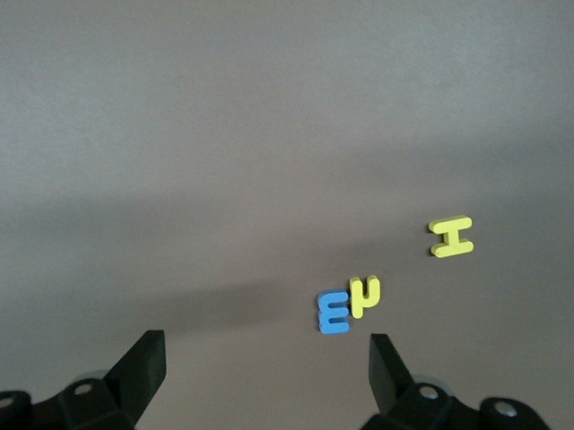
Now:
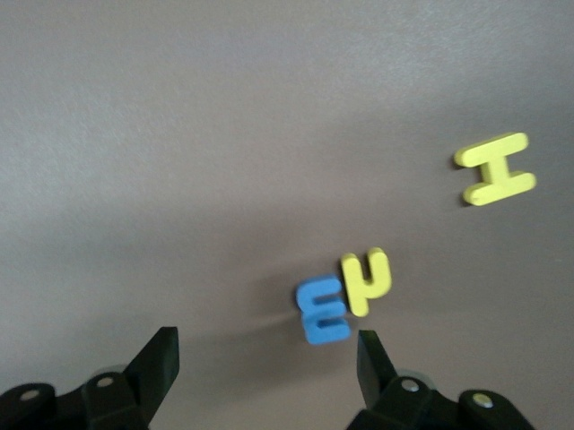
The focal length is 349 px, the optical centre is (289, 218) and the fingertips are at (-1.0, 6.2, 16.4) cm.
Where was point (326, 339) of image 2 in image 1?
[332, 331]
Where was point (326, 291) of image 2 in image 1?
[338, 300]
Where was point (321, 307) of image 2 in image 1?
[333, 309]
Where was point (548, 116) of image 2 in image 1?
[484, 208]
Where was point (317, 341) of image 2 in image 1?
[327, 332]
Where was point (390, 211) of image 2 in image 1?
[384, 253]
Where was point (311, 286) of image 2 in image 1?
[329, 295]
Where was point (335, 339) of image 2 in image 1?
[338, 332]
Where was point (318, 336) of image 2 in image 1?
[328, 329]
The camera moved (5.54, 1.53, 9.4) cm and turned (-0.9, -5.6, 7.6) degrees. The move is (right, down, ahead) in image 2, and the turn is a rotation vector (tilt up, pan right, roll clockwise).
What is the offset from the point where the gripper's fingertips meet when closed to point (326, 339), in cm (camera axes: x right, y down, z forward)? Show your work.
Same point in image 1: (332, 331)
Lens distortion: small
With the camera's turn undone = (332, 331) rotated by (0.9, 5.6, -7.6) degrees = (381, 318)
Parallax in x = 381 − 326 = 55 px
Pixels from centre = 381 − 289 = 92 px
Depth = (focal length × move right − pixels from centre × move ahead) ÷ parallax = (349 × 5.54 − 92 × 9.4) ÷ 55 = (1933.46 − 864.8) ÷ 55 = 1068.66 ÷ 55 = 19.4 cm
Right of the camera = (x − centre x) × depth ÷ focal length = (326 − 289) × 19.4 ÷ 349 = 2.1 cm
Down from the camera = (y − centre y) × depth ÷ focal length = (339 − 218) × 19.4 ÷ 349 = 6.7 cm
Offset = (right, down, depth) − fingertips = (2.1, 6.7, 19.4) − (-1.0, 6.2, 16.4) = (3.1, 0.5, 3.0) cm
Would the fingertips close on that exact spot? no
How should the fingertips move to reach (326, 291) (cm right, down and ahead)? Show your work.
Same point in image 1: (338, 300)
Lens distortion: small
With the camera's turn undone = (338, 300) rotated by (0.9, 5.6, -7.6) degrees = (383, 286)
Parallax in x = 383 − 326 = 57 px
Pixels from centre = 383 − 289 = 94 px
Depth = (focal length × move right − pixels from centre × move ahead) ÷ parallax = (349 × 5.54 − 94 × 9.4) ÷ 57 = (1933.46 − 883.6) ÷ 57 = 1049.86 ÷ 57 = 18.4 cm
Right of the camera = (x − centre x) × depth ÷ focal length = (326 − 289) × 18.4 ÷ 349 = 2.0 cm
Down from the camera = (y − centre y) × depth ÷ focal length = (291 − 218) × 18.4 ÷ 349 = 3.8 cm
Offset = (right, down, depth) − fingertips = (2.0, 3.8, 18.4) − (-1.0, 6.2, 16.4) = (3.0, -2.4, 2.0) cm
Would the fingertips close on that exact spot? no
